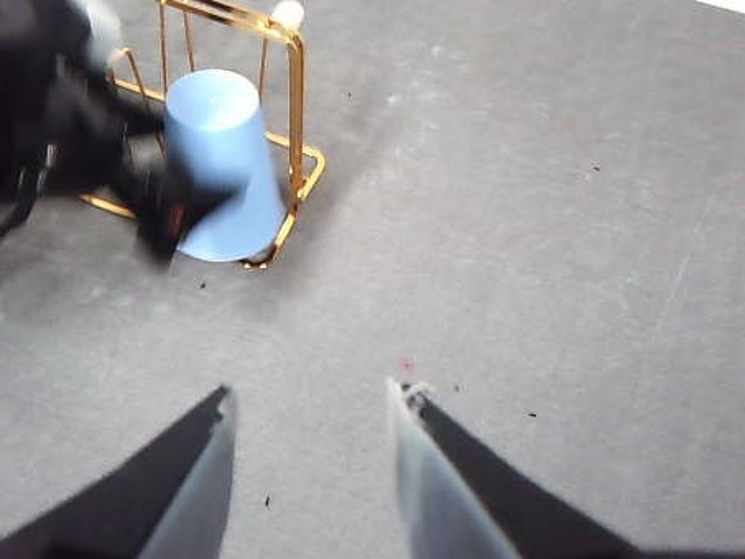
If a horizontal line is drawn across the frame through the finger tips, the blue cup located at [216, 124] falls above it.
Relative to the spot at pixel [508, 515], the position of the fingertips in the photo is higher.
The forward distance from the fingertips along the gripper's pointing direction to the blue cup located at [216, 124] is 13.0 in.
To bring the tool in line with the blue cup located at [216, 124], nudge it left.
